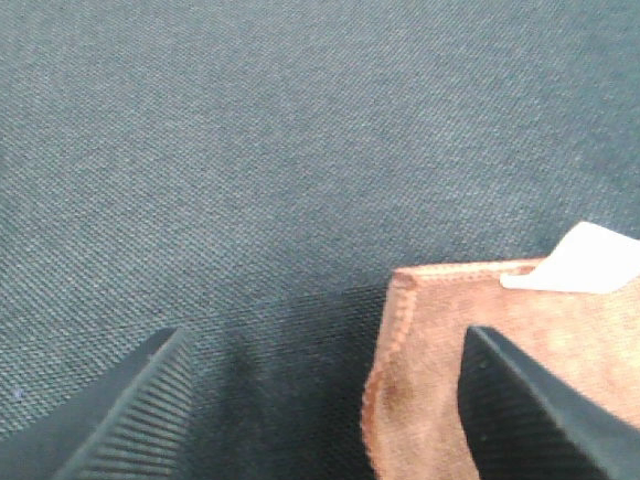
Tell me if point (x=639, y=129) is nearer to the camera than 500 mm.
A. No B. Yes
B
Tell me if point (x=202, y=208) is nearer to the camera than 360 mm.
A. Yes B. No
A
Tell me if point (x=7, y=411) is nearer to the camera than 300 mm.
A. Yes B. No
A
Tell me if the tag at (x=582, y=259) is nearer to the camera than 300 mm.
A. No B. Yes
B
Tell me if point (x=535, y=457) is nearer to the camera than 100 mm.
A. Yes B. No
A
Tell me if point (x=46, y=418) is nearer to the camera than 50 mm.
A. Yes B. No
B
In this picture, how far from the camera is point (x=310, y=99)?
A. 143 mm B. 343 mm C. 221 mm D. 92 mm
C
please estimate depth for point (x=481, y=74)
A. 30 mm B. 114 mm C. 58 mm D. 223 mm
D
